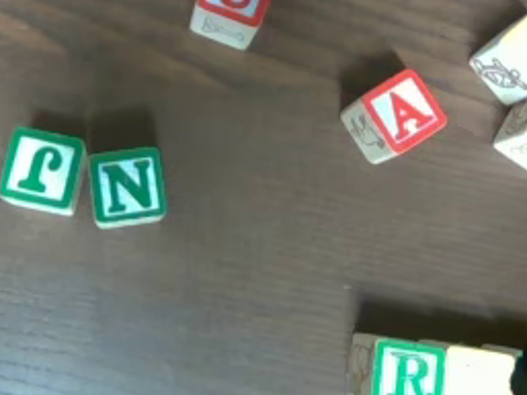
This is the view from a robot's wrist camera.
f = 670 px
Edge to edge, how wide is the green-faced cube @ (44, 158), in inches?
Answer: About 1.2 in.
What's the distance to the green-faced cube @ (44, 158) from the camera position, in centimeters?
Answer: About 27.3 cm.
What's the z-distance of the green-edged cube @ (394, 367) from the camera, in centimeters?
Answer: About 26.9 cm.
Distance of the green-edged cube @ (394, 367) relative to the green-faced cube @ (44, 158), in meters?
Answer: About 0.166 m.
